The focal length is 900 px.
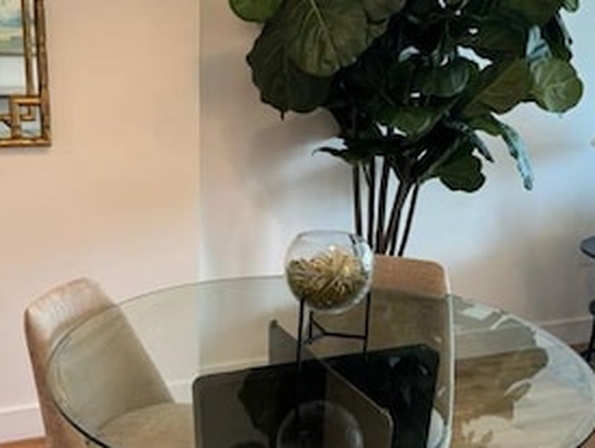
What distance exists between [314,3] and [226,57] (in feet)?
1.85

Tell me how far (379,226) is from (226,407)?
60.1 inches

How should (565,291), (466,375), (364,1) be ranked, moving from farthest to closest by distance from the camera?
(565,291) → (364,1) → (466,375)

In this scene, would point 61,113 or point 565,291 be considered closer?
point 61,113

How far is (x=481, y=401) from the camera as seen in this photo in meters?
1.98

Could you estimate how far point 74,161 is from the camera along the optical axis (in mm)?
2932

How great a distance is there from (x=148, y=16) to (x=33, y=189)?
0.67 meters

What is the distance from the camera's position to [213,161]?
3.29 meters

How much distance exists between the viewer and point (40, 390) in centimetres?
199

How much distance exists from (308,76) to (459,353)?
1.08m

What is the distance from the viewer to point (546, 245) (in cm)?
402

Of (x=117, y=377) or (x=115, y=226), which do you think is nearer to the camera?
(x=117, y=377)

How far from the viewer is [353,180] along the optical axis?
347cm

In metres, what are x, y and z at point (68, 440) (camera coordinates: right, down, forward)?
(-0.51, 0.48, 1.98)

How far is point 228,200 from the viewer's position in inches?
132

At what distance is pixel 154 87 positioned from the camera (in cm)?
297

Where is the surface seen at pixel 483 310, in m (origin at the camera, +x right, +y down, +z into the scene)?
(0.53, 0.25, 2.55)

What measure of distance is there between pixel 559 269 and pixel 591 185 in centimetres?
40

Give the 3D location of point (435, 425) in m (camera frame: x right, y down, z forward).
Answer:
(0.29, 0.42, 1.85)

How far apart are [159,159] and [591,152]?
2.03 metres

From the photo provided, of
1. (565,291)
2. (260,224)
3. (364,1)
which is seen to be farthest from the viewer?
(565,291)

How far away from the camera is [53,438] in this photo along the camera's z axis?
200 cm

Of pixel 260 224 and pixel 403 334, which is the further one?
pixel 260 224
